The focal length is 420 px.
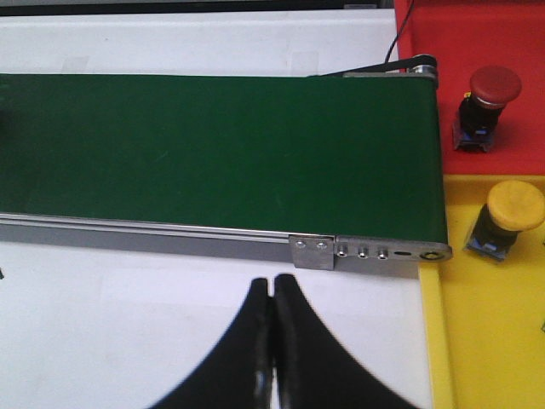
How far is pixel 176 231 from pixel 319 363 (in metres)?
0.267

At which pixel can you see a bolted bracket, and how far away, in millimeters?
(366, 250), 305 millimeters

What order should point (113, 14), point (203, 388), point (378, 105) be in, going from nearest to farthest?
point (203, 388)
point (378, 105)
point (113, 14)

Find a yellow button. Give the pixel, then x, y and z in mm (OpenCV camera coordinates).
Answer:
(510, 214), at (164, 13, 289)

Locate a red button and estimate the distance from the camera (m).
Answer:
(490, 97), 0.334 m

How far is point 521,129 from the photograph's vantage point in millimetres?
403

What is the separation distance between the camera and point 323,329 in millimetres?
85

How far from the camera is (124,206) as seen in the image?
0.336 m

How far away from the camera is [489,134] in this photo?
372 mm

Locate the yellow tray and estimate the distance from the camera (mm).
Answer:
[485, 342], 323 mm

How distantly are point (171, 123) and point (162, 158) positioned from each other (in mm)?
36

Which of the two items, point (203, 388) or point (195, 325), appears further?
point (195, 325)

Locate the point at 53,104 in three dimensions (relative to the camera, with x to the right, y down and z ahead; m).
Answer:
(-0.203, -0.085, 0.396)

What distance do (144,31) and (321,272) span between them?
379 mm

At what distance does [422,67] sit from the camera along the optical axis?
0.366 meters

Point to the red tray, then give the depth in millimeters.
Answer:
(477, 35), 464 millimeters

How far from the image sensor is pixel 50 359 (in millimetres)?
360

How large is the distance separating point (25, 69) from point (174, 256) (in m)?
0.338

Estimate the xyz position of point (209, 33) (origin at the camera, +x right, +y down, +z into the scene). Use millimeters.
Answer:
(-74, -198, 518)

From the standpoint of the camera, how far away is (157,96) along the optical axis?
386mm

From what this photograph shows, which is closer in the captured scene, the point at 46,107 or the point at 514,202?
the point at 514,202

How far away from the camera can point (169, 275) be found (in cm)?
38.2
